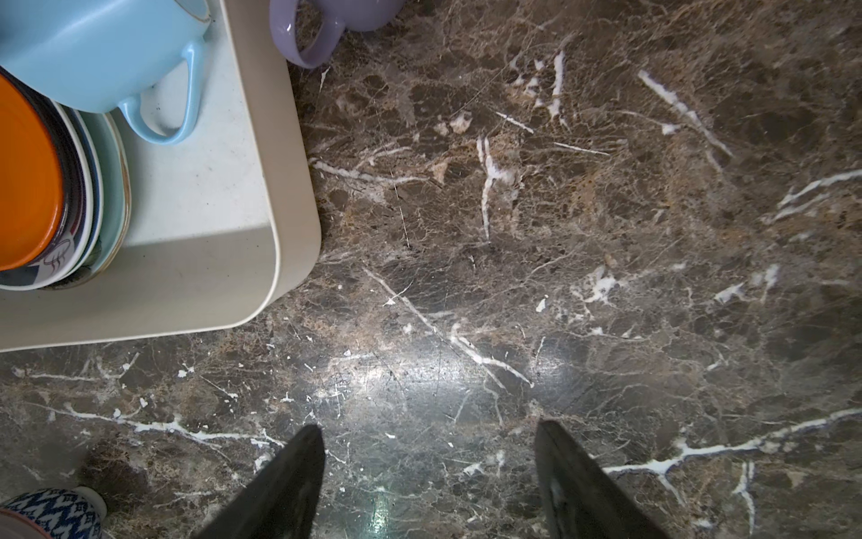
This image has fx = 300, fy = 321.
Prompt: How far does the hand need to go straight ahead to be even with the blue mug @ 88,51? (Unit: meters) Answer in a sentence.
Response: The remaining forward travel before the fingers are even with the blue mug @ 88,51 is 0.161m.

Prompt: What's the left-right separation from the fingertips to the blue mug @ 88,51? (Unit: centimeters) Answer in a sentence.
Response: The left/right displacement of the blue mug @ 88,51 relative to the tool tip is 20.7cm left.

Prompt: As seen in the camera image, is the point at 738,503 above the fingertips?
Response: No.

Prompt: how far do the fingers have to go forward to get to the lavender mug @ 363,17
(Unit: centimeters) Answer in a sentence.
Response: Along the tool axis, the lavender mug @ 363,17 sits beyond the tool tip by 18.5cm.

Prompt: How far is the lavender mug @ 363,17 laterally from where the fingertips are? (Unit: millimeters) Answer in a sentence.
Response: Lining my fingers up with the lavender mug @ 363,17 takes a sideways move of 41mm left.

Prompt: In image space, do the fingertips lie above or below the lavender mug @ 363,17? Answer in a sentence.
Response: In the photo, the fingertips are below the lavender mug @ 363,17.

